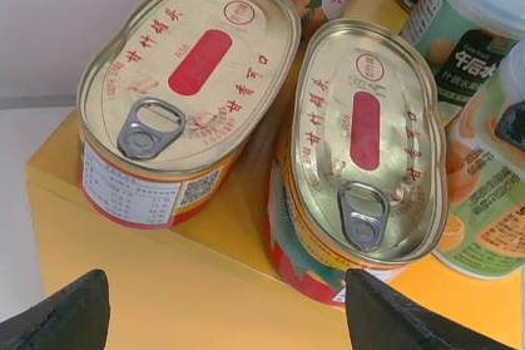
How much further along its pointing direction must the tool tip go to reach the level of the oval tins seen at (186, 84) (centimeters)?
=> About 9.3 centimeters, forward only.
